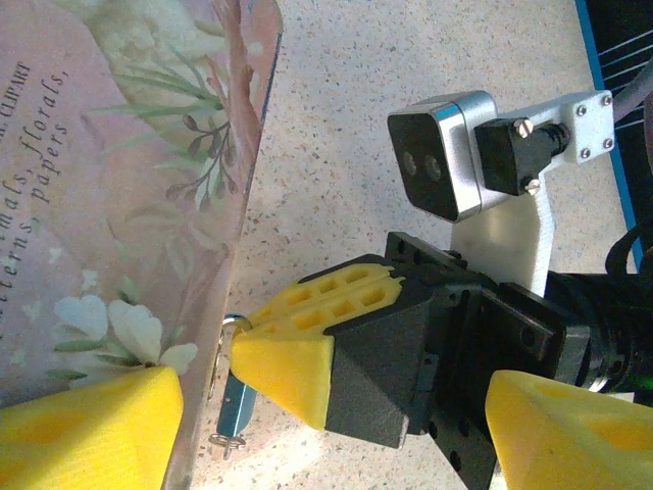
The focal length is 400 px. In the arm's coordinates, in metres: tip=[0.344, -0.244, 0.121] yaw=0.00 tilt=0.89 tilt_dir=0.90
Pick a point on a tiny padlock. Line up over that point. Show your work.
Tiny padlock: at (238, 400)
Where the gripper would land: (239, 368)
Gap right in the image ≈ 0.005 m
Gap up in the image ≈ -0.014 m
Image right, in the arm's axes = (cos(yaw), sin(yaw)) = (cos(0.00), sin(0.00)) = (1.000, 0.000)
Image up, in the arm's axes = (-sin(yaw), cos(yaw)) = (0.000, 1.000)
Move = gap right × image right + gap up × image up = 0.005 × (1.000, 0.000) + (-0.014) × (0.000, 1.000) = (0.005, -0.014) m
Target = tip + move = (0.344, -0.244) + (0.005, -0.014) = (0.349, -0.258) m
Length of the move = √(0.005² + (-0.014)²) = 0.015 m
Lined up to begin with (within 0.02 m)? 0.015 < 0.02, so yes
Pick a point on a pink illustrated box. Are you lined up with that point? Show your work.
Pink illustrated box: at (112, 184)
Where the gripper would land: (239, 368)
Gap right in the image ≈ -0.047 m
Gap up in the image ≈ 0.047 m
Image right, in the arm's axes = (cos(yaw), sin(yaw)) = (cos(0.00), sin(0.00)) = (1.000, 0.000)
Image up, in the arm's axes = (-sin(yaw), cos(yaw)) = (0.000, 1.000)
Move = gap right × image right + gap up × image up = -0.047 × (1.000, 0.000) + 0.047 × (0.000, 1.000) = (-0.047, 0.047) m
Target = tip + move = (0.344, -0.244) + (-0.047, 0.047) = (0.297, -0.197) m
Length of the move = √((-0.047)² + 0.047²) = 0.066 m
Lined up (within 0.02 m)? 0.066 ≥ 0.02, so no
